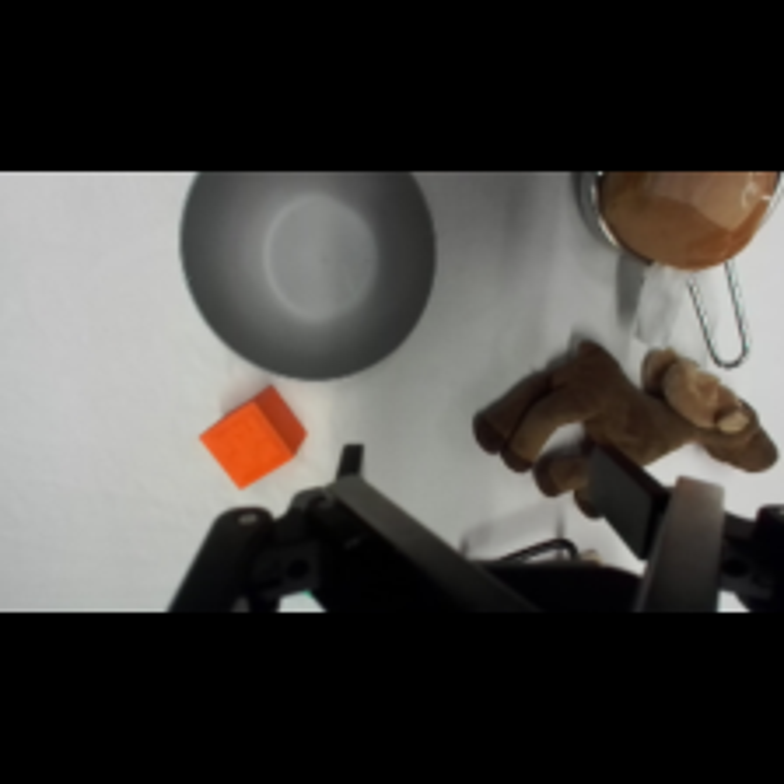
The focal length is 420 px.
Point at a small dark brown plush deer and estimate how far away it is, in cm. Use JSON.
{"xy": [593, 390], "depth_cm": 32.8}
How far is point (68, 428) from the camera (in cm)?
38.4
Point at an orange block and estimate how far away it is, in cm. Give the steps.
Location: (260, 435)
Edge pixels: (224, 464), (291, 413)
Size in the image = √((291 − 224)² + (464 − 413)²) = 84 px
True size ≈ 6.6 cm
Depth = focal length × true size / size in the image = 420 × 6.6 / 84 = 33.0 cm
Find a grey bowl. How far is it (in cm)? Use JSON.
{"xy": [313, 274], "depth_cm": 34.5}
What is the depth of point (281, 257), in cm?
34.1
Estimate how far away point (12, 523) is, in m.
0.409
